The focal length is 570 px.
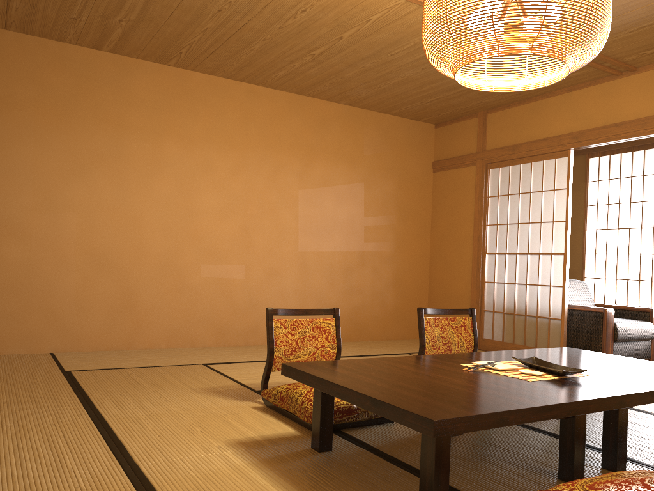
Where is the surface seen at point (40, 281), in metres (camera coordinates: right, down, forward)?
(-2.28, 0.20, 4.50)

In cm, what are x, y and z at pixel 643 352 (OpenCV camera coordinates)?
(301, 91, 538)

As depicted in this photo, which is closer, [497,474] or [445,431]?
[445,431]

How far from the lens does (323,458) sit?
2.34m

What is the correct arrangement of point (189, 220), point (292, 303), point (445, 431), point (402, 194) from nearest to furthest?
1. point (445, 431)
2. point (189, 220)
3. point (292, 303)
4. point (402, 194)

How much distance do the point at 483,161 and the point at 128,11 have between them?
3688mm

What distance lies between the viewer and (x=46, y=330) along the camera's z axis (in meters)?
4.52

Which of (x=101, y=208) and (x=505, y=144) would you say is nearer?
(x=101, y=208)

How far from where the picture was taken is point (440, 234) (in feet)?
21.2

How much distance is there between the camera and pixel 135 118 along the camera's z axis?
4.86 m

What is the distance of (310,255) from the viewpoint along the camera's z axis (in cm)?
577

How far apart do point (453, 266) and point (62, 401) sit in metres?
4.32

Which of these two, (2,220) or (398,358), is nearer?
(398,358)

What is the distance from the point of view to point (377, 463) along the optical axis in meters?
2.30

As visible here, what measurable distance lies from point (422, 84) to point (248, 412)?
352 centimetres

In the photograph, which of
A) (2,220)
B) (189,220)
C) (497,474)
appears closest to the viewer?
(497,474)

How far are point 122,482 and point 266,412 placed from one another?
1.11 meters

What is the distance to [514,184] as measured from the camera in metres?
9.14

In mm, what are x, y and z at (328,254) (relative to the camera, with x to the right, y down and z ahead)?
(17, -28, 5883)

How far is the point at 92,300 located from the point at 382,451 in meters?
3.17

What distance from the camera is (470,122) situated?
20.1 feet

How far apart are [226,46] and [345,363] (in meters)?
3.03

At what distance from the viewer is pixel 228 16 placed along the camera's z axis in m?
3.94
